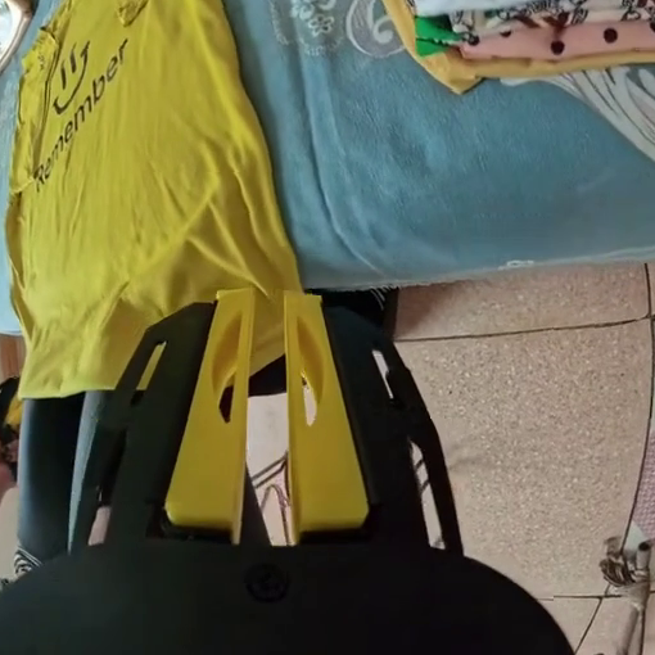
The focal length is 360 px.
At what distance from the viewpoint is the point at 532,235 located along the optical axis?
181mm

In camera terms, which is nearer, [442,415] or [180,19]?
[180,19]

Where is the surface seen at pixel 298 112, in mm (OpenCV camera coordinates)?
(-15, -134, 199)

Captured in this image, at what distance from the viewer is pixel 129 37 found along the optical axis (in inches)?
11.35

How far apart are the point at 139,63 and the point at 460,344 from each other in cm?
71.7

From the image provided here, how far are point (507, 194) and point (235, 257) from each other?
0.163m

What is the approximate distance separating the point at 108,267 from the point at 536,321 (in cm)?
70.8

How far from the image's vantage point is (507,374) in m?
0.676

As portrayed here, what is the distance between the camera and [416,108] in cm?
16.6

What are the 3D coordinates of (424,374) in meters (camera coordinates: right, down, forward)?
(0.212, 0.102, 0.770)

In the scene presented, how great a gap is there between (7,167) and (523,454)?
1364 mm

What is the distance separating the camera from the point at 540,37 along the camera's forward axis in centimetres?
10.4

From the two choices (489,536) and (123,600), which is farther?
(489,536)

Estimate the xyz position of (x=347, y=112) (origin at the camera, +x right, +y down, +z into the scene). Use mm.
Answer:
(15, -122, 184)

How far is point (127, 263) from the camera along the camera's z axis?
30.0cm

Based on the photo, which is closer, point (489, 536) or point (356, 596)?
point (356, 596)

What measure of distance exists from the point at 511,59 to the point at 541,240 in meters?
0.099

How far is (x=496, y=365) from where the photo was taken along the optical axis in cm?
68.7

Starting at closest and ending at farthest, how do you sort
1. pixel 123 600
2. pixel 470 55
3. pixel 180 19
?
pixel 123 600 < pixel 470 55 < pixel 180 19

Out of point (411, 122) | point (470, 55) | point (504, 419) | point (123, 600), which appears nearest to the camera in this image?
point (123, 600)

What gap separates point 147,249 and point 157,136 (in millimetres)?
104

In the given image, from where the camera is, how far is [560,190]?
152mm

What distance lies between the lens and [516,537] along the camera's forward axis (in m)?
0.680
